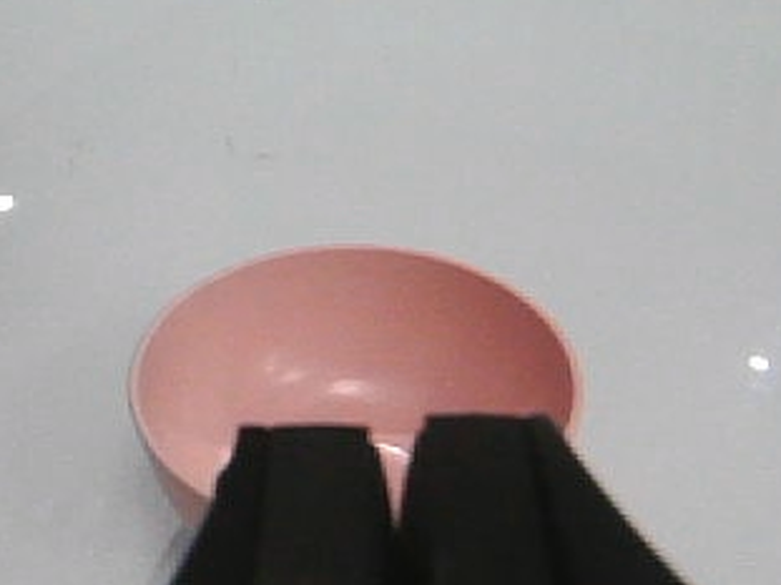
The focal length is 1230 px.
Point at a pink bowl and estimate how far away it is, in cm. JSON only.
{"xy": [370, 337], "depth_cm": 42.5}
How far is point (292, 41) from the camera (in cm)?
72.1
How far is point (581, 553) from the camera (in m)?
0.089
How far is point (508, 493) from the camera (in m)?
0.097
